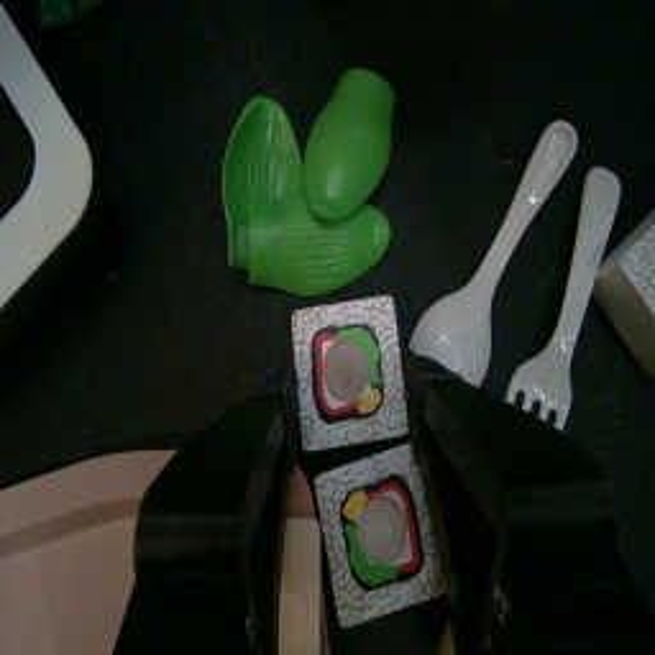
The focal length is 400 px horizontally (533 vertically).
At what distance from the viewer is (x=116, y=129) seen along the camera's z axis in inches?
7.45

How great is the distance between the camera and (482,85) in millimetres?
178

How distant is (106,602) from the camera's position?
0.15m

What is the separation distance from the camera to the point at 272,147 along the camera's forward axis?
0.17 meters

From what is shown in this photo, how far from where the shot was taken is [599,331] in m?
0.16

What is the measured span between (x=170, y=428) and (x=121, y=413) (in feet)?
0.07

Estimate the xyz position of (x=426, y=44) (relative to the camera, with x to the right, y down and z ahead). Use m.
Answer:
(0.046, -0.098, 0.183)

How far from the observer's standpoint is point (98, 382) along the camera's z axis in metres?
0.17

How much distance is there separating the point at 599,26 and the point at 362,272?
0.14 meters

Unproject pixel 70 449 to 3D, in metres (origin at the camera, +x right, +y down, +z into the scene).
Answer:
(-0.106, 0.037, 0.165)

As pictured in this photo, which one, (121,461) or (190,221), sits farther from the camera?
(190,221)

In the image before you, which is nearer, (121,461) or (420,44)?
(121,461)

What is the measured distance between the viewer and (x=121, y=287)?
176 mm

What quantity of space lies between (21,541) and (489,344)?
7.53 inches

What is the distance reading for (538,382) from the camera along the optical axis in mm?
152

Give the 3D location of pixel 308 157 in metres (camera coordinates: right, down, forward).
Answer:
(-0.008, -0.052, 0.163)

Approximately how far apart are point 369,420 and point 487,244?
0.08 m

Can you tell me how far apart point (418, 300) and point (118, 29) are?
0.585 feet

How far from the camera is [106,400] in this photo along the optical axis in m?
0.17

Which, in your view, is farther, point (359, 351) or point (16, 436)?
point (16, 436)

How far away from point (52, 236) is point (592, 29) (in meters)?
0.23
